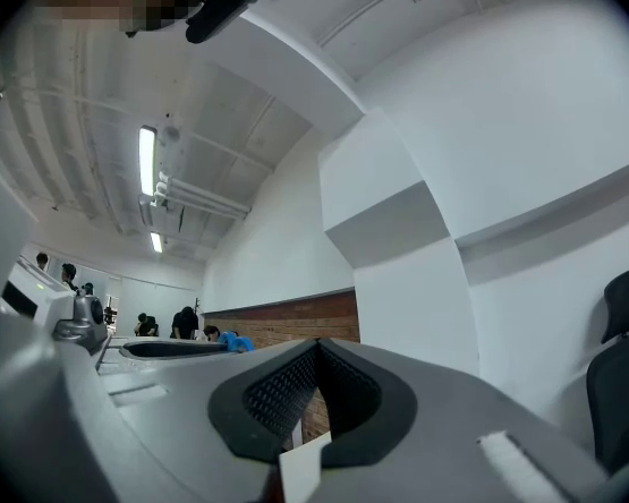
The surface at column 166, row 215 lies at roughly 2.6 metres from the camera.
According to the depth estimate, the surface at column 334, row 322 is 1.0 metres from the camera.
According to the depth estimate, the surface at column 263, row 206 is 2.0 metres from the camera.
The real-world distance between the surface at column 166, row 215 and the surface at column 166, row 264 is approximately 2.3 metres.
